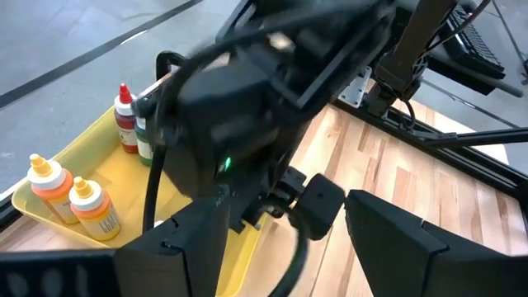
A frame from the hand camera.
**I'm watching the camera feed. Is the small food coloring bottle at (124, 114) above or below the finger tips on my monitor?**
The small food coloring bottle at (124, 114) appears above the finger tips in the picture.

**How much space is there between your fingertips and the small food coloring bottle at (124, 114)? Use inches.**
12.1 in in a straight line.

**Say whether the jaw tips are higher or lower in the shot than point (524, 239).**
In the shot, the jaw tips appear higher than point (524, 239).

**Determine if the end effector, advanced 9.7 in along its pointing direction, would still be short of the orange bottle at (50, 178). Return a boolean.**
false

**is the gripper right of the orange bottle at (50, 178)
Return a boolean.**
true

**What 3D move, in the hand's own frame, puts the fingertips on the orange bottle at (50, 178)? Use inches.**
It's 8.8 in to the left, 2.3 in down and 5.4 in forward.

